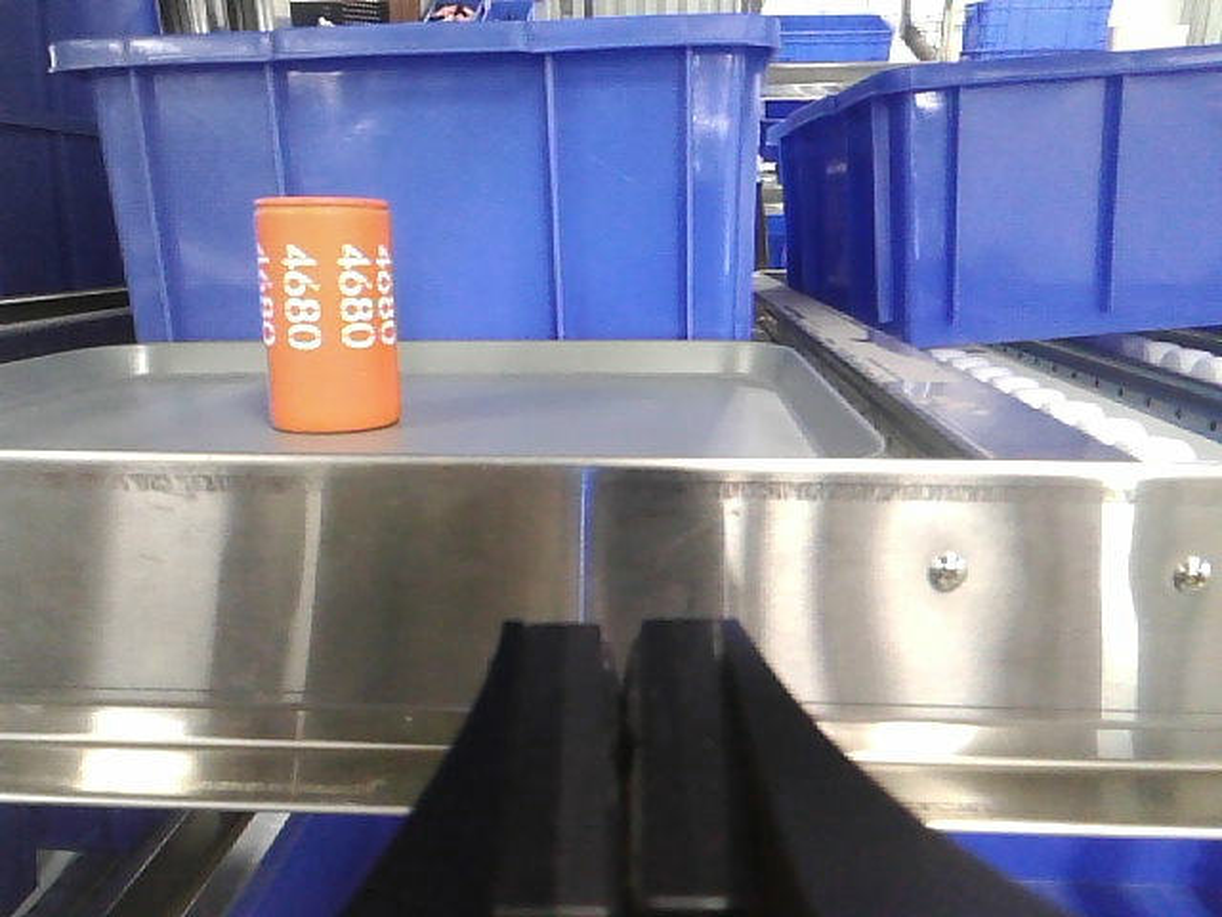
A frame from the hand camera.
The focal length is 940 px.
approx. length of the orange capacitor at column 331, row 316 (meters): 0.082
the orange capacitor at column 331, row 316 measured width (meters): 0.045
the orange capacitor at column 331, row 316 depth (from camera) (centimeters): 32.8
